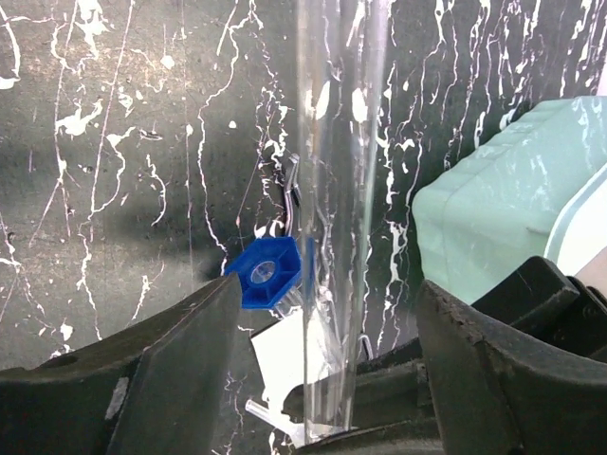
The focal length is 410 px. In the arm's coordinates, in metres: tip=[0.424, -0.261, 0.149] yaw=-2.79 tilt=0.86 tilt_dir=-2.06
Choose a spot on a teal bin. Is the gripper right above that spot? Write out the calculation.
Teal bin: at (515, 206)
Going straight down, the gripper lands at: (184, 204)
Error right in the picture ≈ 0.199 m
Error up in the picture ≈ -0.016 m
Picture right, in the arm's axes = (cos(yaw), sin(yaw)) = (cos(-2.79), sin(-2.79)) = (-0.939, -0.344)
Picture up, in the arm's axes = (-sin(yaw), cos(yaw)) = (0.344, -0.939)
Move = error right × picture right + error up × picture up = 0.199 × (-0.939, -0.344) + (-0.016) × (0.344, -0.939) = (-0.192, -0.053) m
New position = tip + move = (0.424, -0.261) + (-0.192, -0.053) = (0.232, -0.314) m
Distance to move = √((-0.192)² + (-0.053)²) = 0.199 m
Lined up (within 0.02 m)? 0.199 ≥ 0.02, so no
